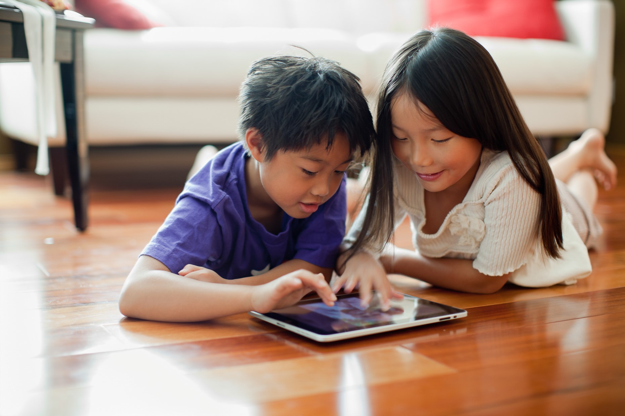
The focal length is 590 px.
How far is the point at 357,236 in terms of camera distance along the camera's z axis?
0.96 metres

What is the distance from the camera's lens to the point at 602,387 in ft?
1.91

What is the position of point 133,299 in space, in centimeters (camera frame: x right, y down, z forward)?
(-23, 12, 76)

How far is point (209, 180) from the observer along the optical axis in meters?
0.89

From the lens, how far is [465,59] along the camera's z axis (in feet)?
2.70

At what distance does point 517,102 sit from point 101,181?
1.65 meters

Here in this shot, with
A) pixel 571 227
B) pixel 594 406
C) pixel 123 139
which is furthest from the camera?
pixel 123 139

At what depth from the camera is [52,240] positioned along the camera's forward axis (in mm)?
1331

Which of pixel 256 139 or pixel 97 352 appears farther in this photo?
pixel 256 139

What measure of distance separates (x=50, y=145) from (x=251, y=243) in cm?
121

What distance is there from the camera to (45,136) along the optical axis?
1.23 m

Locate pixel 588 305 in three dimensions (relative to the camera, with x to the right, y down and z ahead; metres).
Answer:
(0.41, 0.15, 0.88)

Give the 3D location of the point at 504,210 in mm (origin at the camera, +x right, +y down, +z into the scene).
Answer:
(283, 4, 872)

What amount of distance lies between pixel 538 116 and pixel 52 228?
5.76 ft

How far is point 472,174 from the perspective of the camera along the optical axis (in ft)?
3.10

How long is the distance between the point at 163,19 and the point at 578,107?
1.63m

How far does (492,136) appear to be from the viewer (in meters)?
0.85

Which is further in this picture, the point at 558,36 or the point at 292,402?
the point at 558,36

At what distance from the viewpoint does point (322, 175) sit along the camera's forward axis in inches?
32.3

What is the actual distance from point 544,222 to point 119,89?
1378 millimetres

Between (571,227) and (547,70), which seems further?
(547,70)

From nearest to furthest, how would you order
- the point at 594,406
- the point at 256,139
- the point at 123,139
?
1. the point at 594,406
2. the point at 256,139
3. the point at 123,139

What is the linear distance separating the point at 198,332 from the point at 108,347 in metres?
0.11
